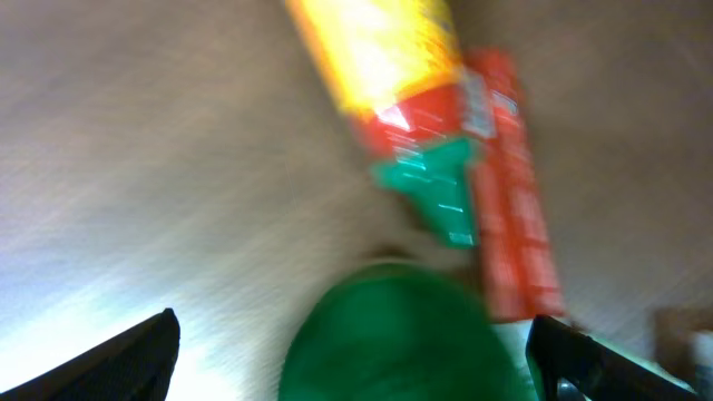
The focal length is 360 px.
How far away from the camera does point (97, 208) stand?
18.7 centimetres

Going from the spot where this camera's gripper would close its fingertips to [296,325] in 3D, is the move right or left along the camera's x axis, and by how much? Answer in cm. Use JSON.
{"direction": "left", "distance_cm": 2.7}

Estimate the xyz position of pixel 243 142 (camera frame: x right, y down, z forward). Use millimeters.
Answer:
(-56, -29, 185)

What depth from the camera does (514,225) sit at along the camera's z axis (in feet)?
0.53

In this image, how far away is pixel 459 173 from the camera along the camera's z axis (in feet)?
0.52

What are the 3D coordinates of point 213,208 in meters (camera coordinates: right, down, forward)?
(-0.070, 0.005, 0.182)

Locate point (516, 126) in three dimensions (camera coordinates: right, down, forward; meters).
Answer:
(0.078, -0.035, 0.171)

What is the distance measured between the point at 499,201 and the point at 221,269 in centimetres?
13.7

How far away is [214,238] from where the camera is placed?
0.593ft

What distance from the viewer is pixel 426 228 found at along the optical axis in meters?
0.17

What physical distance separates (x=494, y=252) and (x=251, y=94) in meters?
0.14

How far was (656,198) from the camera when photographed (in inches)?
6.59

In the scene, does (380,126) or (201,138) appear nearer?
(380,126)

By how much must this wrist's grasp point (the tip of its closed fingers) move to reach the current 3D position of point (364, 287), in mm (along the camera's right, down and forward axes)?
(6, 5, 67)

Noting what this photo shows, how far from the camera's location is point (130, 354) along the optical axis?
0.07 meters

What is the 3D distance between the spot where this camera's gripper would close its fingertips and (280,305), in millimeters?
89

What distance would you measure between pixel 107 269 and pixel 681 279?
0.903 feet

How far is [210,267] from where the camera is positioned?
0.588 feet

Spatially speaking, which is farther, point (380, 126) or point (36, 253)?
point (36, 253)

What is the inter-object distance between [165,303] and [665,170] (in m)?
0.25

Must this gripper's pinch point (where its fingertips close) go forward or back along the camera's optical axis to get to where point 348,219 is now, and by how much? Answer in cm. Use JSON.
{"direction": "forward", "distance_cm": 8.2}

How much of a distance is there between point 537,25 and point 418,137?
9.3cm

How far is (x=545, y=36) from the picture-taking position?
0.588ft

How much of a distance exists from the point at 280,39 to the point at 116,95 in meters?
0.09
